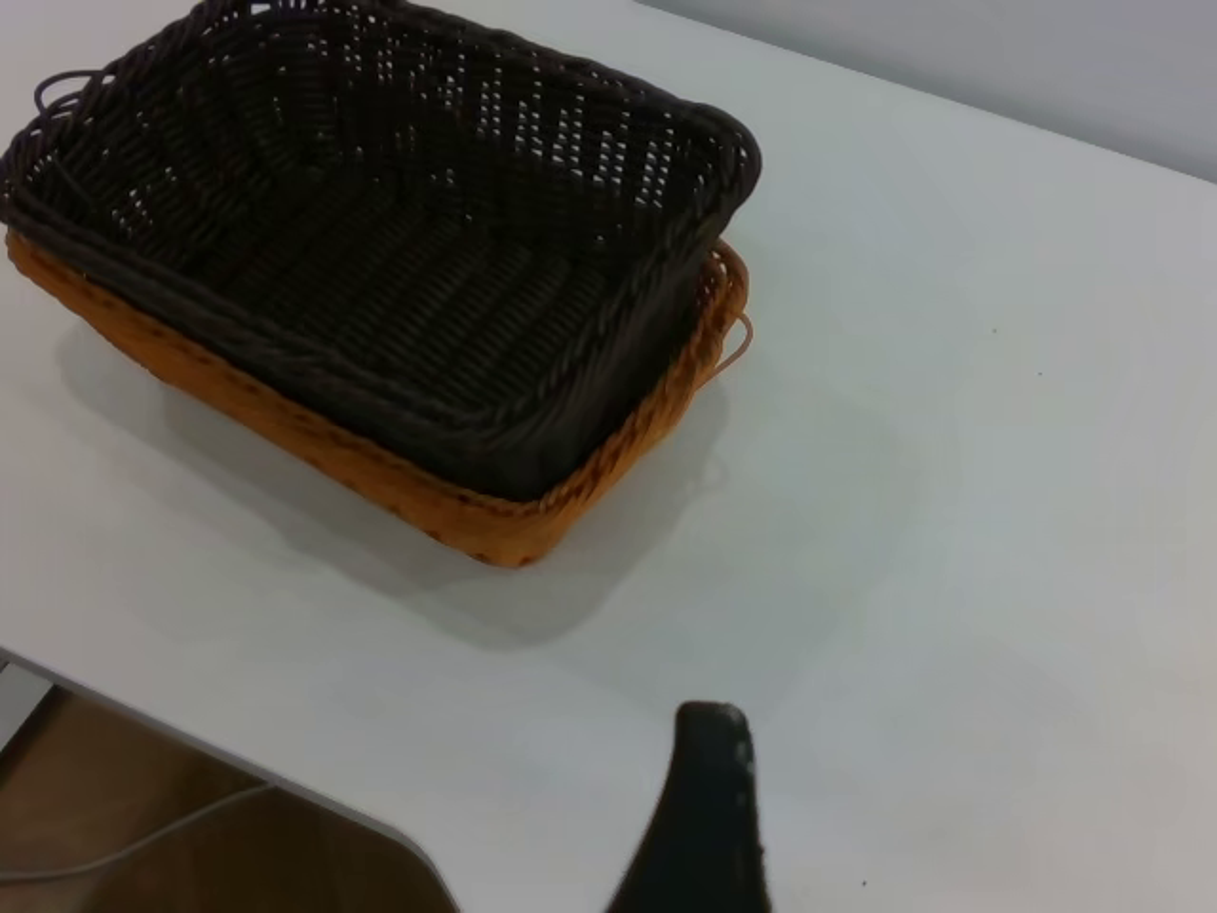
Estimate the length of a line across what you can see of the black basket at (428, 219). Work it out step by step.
True size ≈ 30.3 cm
Edges: (123, 57), (680, 346)
Size in the image = sqrt((680 - 123)^2 + (346 - 57)^2) = 628 px
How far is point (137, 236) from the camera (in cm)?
57.5
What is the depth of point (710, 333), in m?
0.52
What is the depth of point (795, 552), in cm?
55.2
